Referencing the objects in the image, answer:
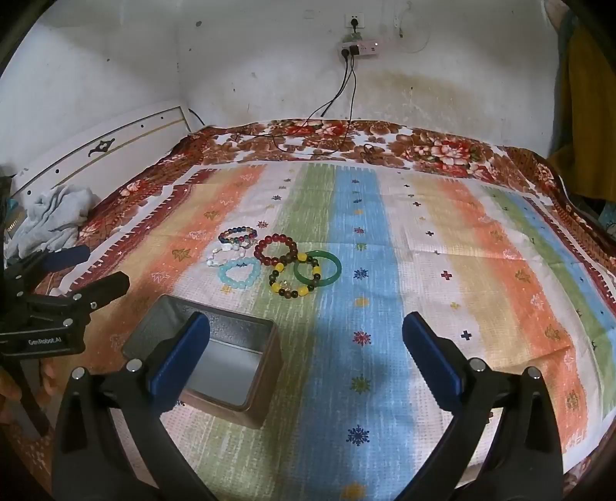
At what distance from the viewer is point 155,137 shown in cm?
89.1

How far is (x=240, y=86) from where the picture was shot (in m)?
0.980

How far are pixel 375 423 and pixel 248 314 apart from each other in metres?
0.207

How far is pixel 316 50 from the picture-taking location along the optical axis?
0.806 metres

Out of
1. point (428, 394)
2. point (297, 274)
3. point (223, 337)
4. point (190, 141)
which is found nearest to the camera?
point (428, 394)

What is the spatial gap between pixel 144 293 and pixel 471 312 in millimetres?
500

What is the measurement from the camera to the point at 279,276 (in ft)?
1.162

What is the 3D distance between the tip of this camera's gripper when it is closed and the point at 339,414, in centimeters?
14.1

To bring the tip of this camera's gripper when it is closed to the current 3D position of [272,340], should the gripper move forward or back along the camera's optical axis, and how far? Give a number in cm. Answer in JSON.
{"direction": "forward", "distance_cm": 7.0}

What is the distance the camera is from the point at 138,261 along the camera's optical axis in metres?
0.376

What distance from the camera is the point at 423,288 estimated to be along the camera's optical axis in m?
0.319

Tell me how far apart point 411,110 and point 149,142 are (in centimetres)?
125.1

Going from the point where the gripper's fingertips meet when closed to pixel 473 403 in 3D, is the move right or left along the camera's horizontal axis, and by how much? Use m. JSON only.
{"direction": "right", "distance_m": 0.048}

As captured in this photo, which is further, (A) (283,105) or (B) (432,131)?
(A) (283,105)

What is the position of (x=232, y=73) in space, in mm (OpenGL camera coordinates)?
(-393, 915, -933)

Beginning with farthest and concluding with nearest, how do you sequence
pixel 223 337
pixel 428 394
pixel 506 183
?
pixel 506 183, pixel 223 337, pixel 428 394

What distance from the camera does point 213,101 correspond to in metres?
1.048

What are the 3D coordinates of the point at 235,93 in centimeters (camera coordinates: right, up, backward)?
(-38.1, 81.8, -100.7)

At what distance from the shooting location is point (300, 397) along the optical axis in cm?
20.6

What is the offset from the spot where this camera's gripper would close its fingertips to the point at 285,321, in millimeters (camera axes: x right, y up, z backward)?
(-30, -55, -160)

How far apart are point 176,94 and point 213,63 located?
0.907 ft

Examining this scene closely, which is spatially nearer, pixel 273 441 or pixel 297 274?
pixel 273 441

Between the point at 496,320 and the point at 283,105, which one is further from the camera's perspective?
the point at 283,105

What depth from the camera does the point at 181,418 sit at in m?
0.174

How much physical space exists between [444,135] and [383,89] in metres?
0.342

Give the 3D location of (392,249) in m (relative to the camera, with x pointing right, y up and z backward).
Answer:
(0.145, 0.000, -0.390)

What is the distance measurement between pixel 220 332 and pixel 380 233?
32.6 centimetres
